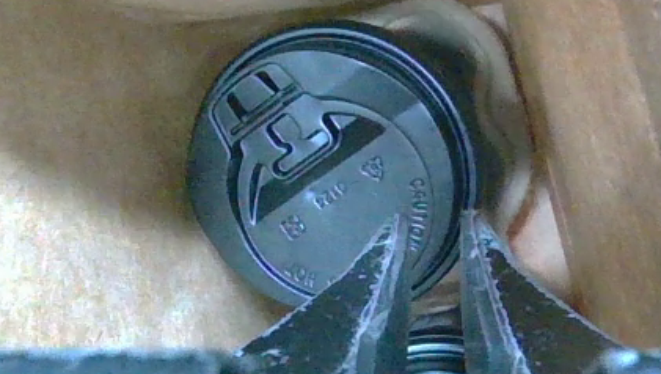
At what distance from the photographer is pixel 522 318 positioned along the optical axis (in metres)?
0.087

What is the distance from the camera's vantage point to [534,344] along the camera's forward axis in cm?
7.7

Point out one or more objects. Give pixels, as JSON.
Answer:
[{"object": "pale pulp carrier", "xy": [487, 35]}]

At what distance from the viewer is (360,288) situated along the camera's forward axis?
10.2 centimetres

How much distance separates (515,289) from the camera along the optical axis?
0.097 metres

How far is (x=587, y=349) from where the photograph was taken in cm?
7.6

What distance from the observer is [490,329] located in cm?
8.7

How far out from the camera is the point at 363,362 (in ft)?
0.247
